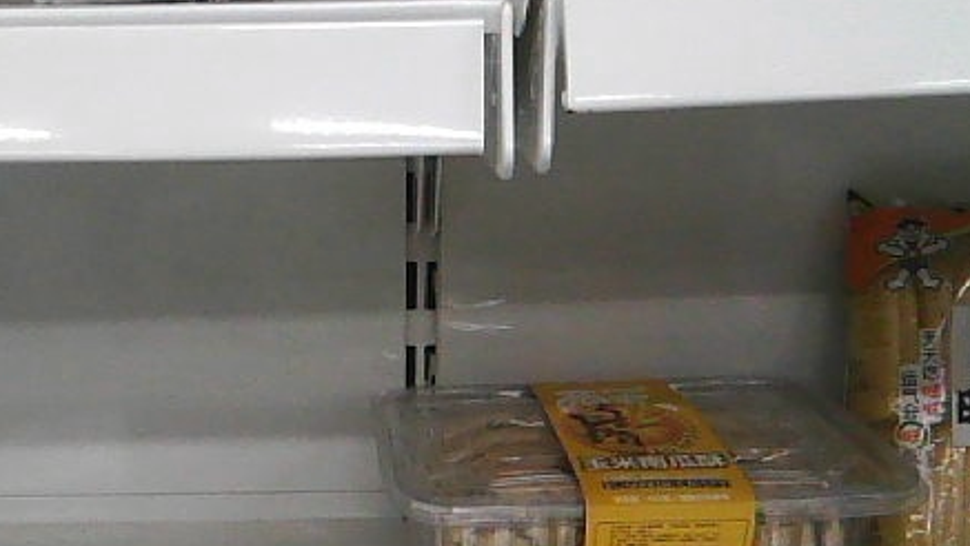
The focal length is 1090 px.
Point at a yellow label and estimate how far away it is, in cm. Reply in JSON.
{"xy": [669, 500], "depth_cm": 48.4}
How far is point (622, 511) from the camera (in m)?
0.48
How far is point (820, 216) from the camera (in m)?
0.60
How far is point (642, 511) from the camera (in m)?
0.48
